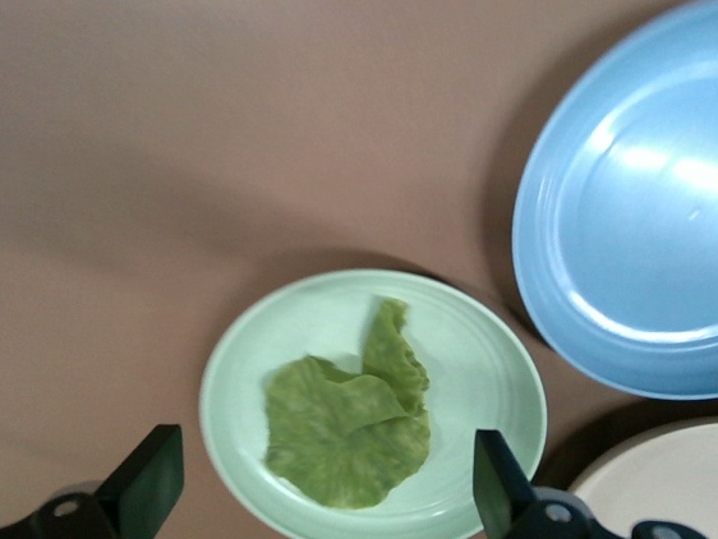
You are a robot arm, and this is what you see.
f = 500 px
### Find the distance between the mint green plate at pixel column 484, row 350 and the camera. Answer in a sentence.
The mint green plate at pixel column 484, row 350 has a depth from the camera of 27.6 centimeters.

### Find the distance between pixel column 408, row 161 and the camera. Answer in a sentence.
Pixel column 408, row 161 has a depth from the camera of 25.6 centimeters.

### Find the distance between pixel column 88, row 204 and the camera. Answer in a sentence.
Pixel column 88, row 204 has a depth from the camera of 27.5 centimeters.

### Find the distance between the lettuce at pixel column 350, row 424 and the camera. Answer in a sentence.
The lettuce at pixel column 350, row 424 has a depth from the camera of 28.9 centimeters.

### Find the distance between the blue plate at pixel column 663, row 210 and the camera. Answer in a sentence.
The blue plate at pixel column 663, row 210 has a depth from the camera of 25.2 centimeters.

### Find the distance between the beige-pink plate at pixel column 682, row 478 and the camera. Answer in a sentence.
The beige-pink plate at pixel column 682, row 478 has a depth from the camera of 31.1 centimeters.

